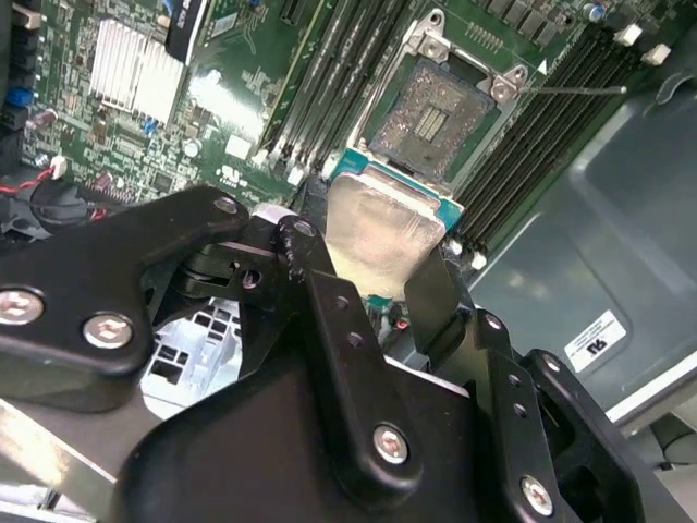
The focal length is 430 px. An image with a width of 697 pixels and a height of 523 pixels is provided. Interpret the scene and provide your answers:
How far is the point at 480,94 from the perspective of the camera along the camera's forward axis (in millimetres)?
241

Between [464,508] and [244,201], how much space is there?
0.813ft

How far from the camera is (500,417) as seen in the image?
80 mm

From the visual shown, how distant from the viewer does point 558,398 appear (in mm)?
102

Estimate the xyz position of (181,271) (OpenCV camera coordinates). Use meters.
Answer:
(-0.037, 0.003, 0.097)

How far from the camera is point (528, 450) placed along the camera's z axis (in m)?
0.075

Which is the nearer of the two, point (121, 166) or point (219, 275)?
point (219, 275)

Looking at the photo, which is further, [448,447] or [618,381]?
[618,381]

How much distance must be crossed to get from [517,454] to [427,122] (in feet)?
0.694

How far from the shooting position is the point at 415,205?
0.463 feet

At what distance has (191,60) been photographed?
17.7 cm

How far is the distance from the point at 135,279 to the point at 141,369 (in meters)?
0.017

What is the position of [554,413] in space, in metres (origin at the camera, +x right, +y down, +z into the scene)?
(0.049, 0.037, 0.102)

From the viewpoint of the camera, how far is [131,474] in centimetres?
5.1

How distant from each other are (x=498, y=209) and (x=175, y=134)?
21.0cm

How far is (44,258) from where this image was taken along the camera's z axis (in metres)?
0.065

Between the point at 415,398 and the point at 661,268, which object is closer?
the point at 415,398

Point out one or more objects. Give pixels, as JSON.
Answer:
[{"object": "thin wire lever", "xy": [588, 90]}]
